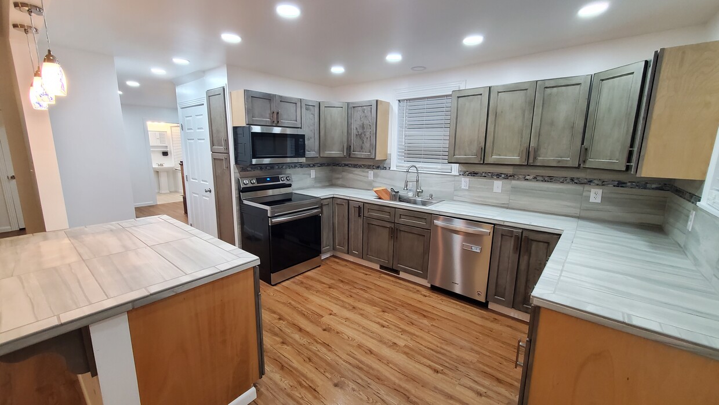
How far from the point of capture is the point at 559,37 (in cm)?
233

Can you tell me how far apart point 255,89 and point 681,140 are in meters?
3.90

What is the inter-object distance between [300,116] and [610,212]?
3469 millimetres

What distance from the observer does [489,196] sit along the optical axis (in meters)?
3.12

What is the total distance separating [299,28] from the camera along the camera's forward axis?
223 centimetres

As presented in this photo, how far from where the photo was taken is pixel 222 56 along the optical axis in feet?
9.85

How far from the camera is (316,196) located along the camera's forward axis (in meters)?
3.54

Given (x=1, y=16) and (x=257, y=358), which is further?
(x=1, y=16)

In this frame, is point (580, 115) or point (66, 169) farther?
point (66, 169)

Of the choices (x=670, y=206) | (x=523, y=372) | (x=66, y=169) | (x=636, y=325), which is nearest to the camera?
(x=636, y=325)

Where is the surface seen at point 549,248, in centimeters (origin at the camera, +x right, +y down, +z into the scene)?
(158, 38, 231)

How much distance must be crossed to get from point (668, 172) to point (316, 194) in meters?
3.18

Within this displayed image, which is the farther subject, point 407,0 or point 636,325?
point 407,0

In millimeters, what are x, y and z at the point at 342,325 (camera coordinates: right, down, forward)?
(-152, 1091, 2465)

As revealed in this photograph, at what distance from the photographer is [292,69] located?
11.5 feet

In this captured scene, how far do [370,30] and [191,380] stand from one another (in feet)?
8.62

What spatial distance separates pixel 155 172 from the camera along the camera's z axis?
8.80 metres

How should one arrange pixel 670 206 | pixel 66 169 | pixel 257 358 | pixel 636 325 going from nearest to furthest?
pixel 636 325 → pixel 257 358 → pixel 670 206 → pixel 66 169

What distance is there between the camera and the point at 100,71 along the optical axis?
120 inches

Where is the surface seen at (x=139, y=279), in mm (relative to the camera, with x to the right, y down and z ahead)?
(-1004, 353, 1270)

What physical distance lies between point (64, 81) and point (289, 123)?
2.15m

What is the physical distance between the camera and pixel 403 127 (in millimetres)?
3816

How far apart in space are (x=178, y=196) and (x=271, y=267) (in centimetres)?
700
